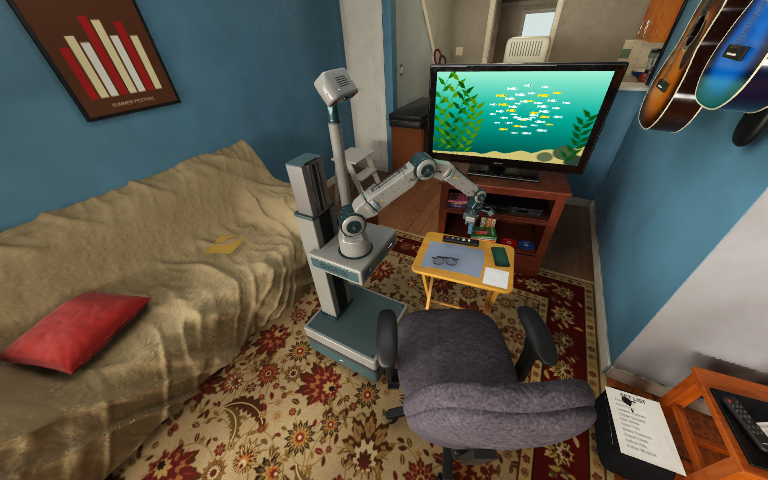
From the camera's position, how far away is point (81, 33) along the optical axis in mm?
1457

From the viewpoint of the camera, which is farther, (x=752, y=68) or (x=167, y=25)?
(x=167, y=25)

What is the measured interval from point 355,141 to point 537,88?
104.88 inches

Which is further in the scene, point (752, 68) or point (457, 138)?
point (457, 138)

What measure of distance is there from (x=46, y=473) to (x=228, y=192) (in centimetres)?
166.3

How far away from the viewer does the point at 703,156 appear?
4.042 feet

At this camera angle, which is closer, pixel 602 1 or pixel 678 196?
pixel 678 196

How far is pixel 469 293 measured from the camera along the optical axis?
2.077m

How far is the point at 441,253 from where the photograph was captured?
4.895 ft

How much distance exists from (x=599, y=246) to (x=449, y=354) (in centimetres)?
192.3

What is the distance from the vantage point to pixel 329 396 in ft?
5.047

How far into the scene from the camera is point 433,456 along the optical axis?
4.269ft

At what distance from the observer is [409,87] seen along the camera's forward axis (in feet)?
11.858

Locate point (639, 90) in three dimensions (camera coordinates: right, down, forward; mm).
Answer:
(2083, -1219, 2240)

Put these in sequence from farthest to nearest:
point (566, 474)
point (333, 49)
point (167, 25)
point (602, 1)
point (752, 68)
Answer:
1. point (602, 1)
2. point (333, 49)
3. point (167, 25)
4. point (566, 474)
5. point (752, 68)

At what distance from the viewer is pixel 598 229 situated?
2.446 meters

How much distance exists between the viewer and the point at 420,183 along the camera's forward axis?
3587mm

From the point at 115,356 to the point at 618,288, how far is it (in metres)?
2.752

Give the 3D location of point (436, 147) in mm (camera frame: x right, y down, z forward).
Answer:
(394, -694, 2062)

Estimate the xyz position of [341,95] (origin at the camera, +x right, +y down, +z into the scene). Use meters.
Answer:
(-0.156, -0.530, 1.008)

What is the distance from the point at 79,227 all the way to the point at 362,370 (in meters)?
1.731

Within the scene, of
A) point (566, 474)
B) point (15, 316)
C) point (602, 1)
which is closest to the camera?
point (566, 474)

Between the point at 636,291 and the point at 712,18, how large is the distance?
1187 millimetres
